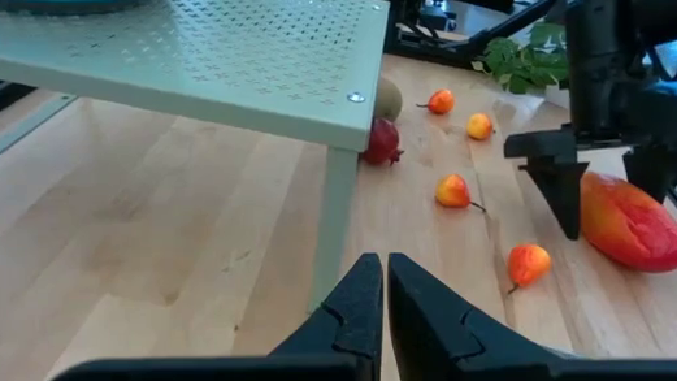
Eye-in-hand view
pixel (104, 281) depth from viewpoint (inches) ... 11.2
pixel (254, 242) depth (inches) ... 13.0
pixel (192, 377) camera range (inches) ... 1.4
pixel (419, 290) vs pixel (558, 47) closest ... pixel (419, 290)
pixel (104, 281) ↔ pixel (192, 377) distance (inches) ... 11.6
